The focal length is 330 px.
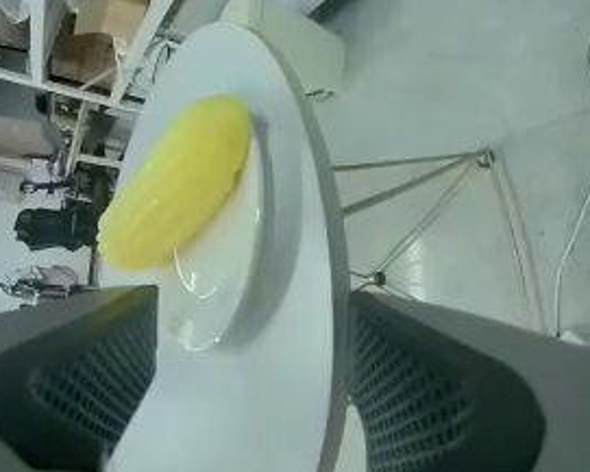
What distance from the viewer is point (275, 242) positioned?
13.7 cm

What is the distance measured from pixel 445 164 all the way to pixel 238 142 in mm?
680

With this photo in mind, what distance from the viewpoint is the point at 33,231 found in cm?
233.9

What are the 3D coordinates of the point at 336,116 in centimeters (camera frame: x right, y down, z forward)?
(13.4, -36.1, 96.6)

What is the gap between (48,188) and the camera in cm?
272.2

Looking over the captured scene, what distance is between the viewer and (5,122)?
2.792 meters

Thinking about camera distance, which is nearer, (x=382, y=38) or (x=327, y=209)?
(x=327, y=209)

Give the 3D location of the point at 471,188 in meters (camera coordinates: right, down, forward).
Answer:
(0.368, -0.083, 0.655)

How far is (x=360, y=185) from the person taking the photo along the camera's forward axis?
88.5cm

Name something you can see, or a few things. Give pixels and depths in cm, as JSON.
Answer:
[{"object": "corn", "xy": [179, 179], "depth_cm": 13.9}]

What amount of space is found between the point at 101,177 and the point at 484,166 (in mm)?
2912

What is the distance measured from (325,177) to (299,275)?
38 mm

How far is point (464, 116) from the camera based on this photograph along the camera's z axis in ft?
2.167

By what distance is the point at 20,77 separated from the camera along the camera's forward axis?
111.5cm

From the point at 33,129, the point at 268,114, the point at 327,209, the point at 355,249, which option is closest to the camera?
the point at 327,209

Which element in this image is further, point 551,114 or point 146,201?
point 551,114

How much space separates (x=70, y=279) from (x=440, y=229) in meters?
2.971

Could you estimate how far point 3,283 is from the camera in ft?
7.139
